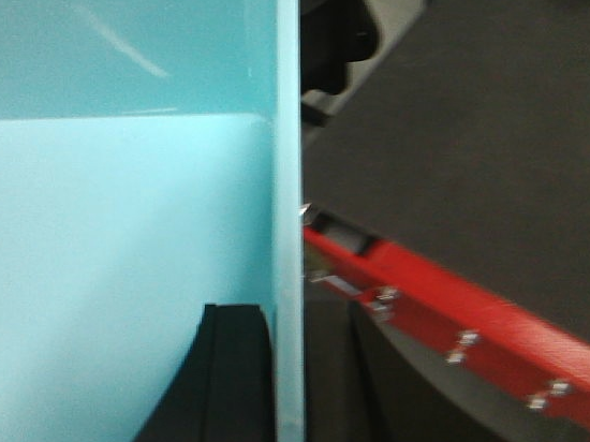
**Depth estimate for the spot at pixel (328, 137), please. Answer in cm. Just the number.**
63.7

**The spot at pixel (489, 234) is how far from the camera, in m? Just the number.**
0.548

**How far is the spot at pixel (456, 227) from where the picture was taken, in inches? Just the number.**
21.7

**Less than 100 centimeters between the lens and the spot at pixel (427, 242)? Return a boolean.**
True

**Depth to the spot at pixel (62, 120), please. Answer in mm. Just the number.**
225

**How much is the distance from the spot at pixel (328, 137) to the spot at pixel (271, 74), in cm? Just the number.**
44.1

